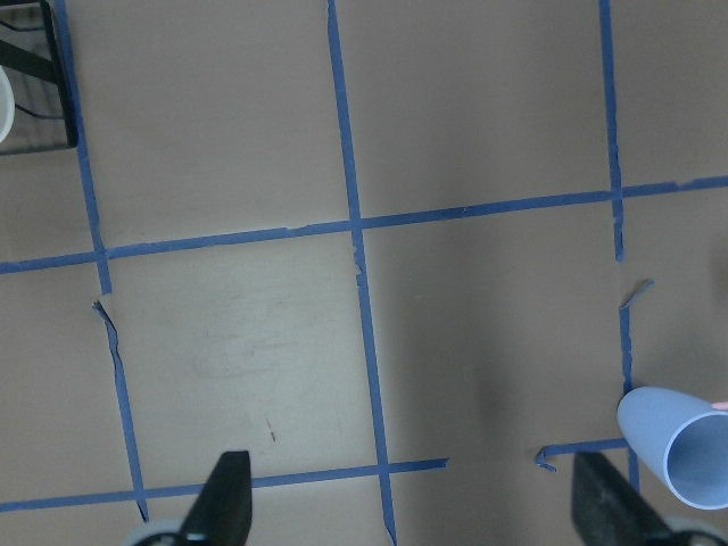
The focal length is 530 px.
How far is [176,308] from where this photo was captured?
495 millimetres

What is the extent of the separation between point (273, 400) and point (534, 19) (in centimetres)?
42.1

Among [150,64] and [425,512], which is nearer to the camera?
[150,64]

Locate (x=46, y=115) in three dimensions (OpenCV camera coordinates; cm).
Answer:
(-28.8, -14.3, 47.1)

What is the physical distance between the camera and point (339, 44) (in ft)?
1.54

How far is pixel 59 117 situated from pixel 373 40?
0.29 m

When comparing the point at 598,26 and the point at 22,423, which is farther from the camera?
the point at 22,423

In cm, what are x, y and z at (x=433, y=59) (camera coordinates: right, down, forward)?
(6.0, -19.2, 47.0)

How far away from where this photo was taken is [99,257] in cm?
49.0

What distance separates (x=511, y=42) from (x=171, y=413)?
0.47m

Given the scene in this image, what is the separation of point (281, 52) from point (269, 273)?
198 millimetres

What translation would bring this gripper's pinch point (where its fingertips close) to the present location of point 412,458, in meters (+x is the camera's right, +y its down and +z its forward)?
(0.031, 0.120, 0.348)

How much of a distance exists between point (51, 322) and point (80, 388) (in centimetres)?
6.8

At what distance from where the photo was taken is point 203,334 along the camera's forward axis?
49.7 cm

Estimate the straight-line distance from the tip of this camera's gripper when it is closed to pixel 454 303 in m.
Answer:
0.34

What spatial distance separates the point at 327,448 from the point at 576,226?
12.35 inches

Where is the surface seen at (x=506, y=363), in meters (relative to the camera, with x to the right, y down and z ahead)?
(0.132, 0.083, 0.498)

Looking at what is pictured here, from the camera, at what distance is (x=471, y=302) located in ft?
1.61

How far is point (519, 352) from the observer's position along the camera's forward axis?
0.50 m

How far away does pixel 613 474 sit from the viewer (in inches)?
5.06

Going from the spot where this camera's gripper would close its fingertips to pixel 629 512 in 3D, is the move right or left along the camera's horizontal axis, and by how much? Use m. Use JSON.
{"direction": "right", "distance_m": 0.045}

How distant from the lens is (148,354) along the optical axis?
50.0 centimetres

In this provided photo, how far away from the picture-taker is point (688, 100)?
0.47 m

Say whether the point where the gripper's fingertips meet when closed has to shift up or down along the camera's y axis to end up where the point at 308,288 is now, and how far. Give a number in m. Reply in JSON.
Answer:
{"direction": "up", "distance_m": 0.045}
